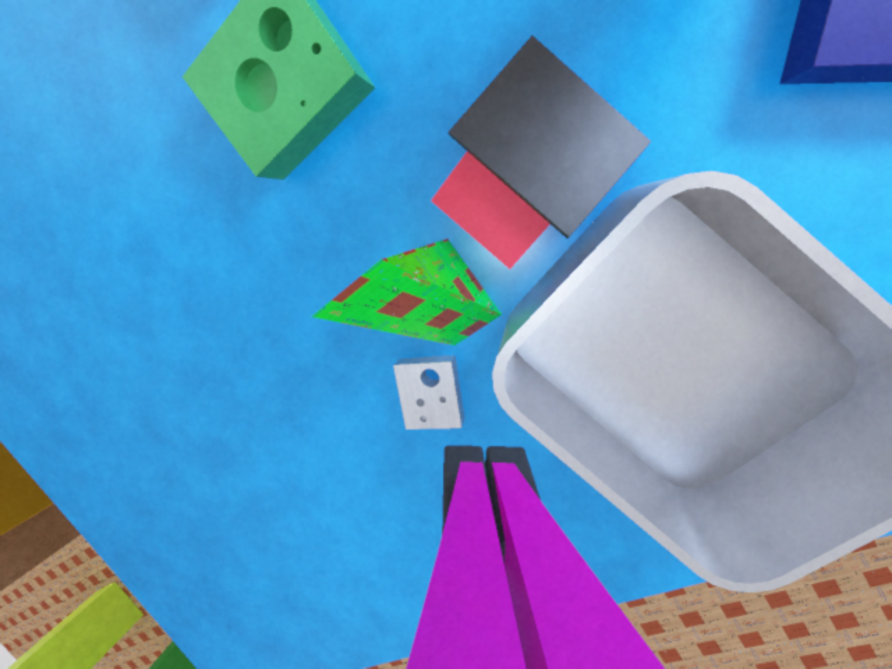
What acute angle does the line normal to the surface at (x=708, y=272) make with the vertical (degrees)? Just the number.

0

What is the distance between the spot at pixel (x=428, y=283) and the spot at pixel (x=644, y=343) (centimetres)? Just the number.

22

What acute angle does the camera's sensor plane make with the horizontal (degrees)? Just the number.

21

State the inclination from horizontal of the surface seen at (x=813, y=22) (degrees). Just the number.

90

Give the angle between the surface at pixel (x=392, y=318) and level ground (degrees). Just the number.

62

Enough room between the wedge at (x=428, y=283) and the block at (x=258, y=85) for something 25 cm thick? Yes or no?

No

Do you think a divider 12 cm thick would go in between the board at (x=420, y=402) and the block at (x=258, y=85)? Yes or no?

Yes

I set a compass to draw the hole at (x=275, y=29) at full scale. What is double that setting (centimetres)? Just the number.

3

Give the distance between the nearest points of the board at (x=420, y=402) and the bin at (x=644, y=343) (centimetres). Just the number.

6

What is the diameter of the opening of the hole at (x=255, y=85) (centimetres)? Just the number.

4

